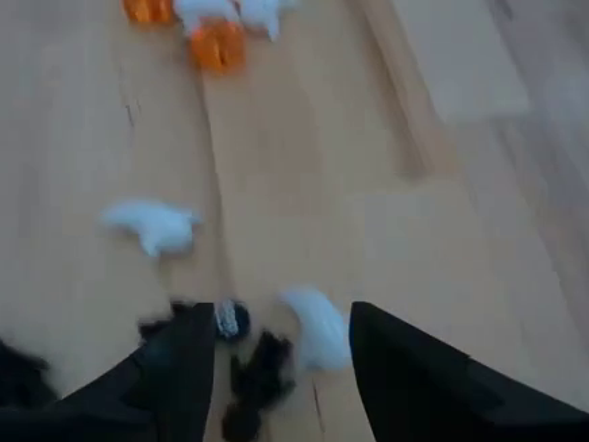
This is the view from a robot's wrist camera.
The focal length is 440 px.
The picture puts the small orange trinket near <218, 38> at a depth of 19 cm.
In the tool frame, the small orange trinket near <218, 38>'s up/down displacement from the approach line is 7 cm up.
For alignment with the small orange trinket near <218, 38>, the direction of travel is left.
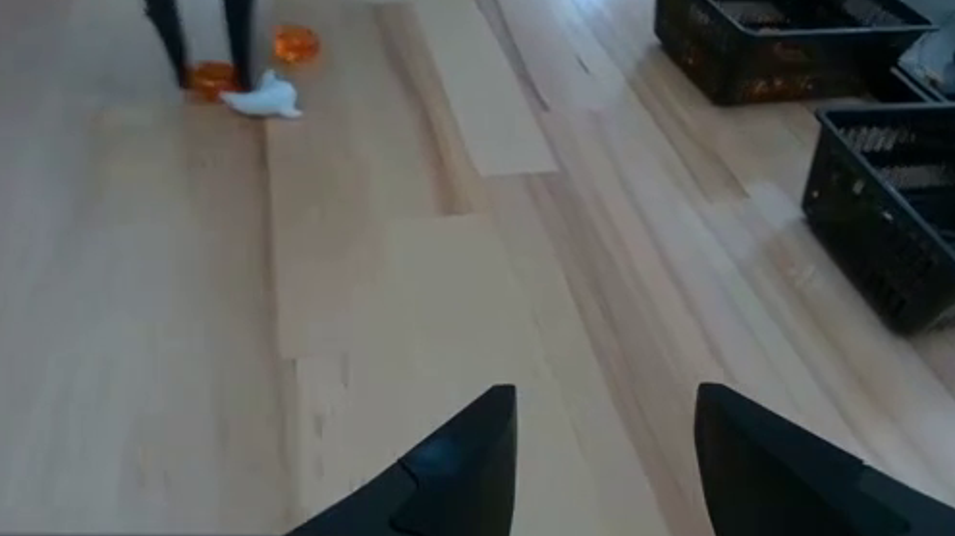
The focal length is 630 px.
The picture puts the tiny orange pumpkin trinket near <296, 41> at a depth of 34 cm.
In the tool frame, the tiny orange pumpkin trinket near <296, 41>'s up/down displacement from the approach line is 7 cm up.
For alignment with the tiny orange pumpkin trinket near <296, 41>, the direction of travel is left.
